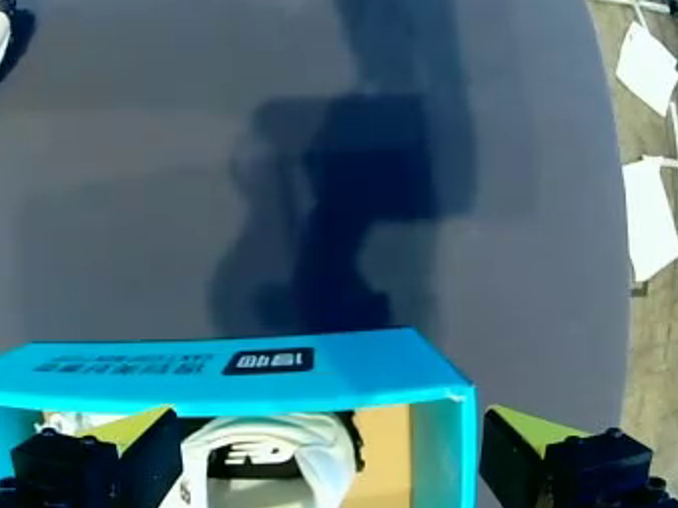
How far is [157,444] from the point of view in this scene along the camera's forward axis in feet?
0.304

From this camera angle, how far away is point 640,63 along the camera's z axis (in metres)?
1.121

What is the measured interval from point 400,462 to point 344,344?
137 millimetres

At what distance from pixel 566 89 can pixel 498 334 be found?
0.792 ft

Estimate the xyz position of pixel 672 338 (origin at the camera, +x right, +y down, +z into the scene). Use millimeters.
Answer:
(1227, 310, 1180)

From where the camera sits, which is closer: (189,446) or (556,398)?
(189,446)

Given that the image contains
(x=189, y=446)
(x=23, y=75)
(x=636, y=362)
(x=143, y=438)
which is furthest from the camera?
(x=636, y=362)

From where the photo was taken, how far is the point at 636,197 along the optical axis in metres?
1.129

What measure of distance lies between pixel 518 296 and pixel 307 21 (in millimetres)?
302

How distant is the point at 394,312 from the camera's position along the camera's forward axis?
1.122ft

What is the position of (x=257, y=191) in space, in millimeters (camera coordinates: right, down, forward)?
(-65, -50, 333)

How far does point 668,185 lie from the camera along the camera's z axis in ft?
3.766

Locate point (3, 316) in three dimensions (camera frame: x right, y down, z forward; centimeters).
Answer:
(-33.6, 6.3, 32.4)

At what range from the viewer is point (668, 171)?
3.758 feet

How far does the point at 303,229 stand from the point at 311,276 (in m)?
0.037

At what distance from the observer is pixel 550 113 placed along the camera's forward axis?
1.128 feet

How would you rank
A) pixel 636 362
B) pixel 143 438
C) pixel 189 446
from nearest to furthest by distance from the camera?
1. pixel 143 438
2. pixel 189 446
3. pixel 636 362

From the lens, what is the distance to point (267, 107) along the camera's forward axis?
13.04 inches

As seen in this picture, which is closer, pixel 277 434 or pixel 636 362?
pixel 277 434

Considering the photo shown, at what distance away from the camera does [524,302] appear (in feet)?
1.141

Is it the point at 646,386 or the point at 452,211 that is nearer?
the point at 452,211

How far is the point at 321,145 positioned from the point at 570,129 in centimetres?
23.4

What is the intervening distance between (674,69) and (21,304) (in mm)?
1927
